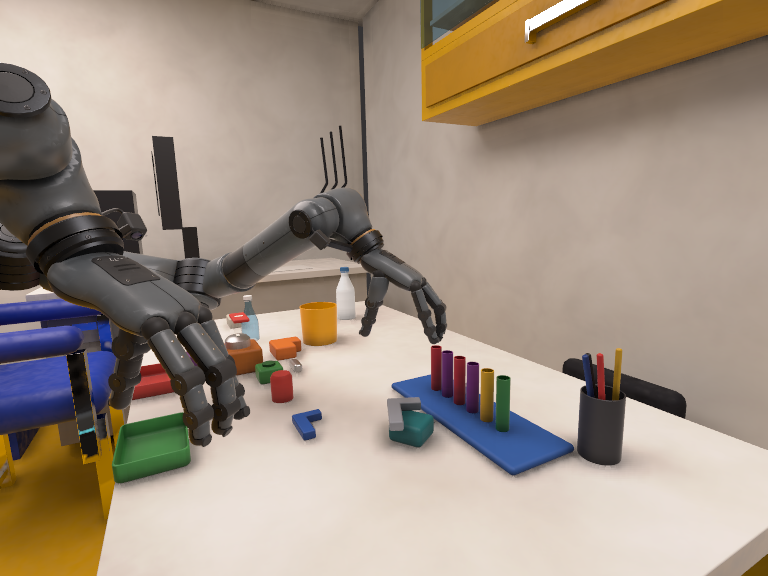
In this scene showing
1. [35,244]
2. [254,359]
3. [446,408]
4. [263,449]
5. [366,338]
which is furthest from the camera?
[366,338]

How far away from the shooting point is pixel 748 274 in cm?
125.5

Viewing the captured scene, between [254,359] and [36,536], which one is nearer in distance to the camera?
[254,359]

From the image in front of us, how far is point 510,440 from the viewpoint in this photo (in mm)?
650

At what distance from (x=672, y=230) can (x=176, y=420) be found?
159.1 cm

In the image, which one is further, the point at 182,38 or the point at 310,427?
the point at 182,38

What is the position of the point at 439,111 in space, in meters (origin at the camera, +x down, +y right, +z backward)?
(-0.834, 0.262, -1.960)

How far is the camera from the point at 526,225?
201.0 centimetres

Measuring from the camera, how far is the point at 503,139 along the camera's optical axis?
2088mm

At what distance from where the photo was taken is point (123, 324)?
0.301m

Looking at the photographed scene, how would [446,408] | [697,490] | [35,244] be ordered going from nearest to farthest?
[35,244], [697,490], [446,408]

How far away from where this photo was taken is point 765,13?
1.033 meters

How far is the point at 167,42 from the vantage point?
9.197 feet

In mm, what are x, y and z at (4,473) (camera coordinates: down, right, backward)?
(805, -1648, -1801)

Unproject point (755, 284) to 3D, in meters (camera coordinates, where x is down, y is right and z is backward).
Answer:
(-0.010, 1.113, -1.242)

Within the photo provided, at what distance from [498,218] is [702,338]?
41.74 inches

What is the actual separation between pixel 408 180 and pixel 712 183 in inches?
74.18

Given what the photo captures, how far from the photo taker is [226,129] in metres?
3.042

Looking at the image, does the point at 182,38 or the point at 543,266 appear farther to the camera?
the point at 182,38

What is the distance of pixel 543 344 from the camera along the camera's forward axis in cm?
199.0

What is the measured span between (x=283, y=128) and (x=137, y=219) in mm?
3074

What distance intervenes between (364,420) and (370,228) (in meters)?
0.348

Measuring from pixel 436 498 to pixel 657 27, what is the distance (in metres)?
1.290
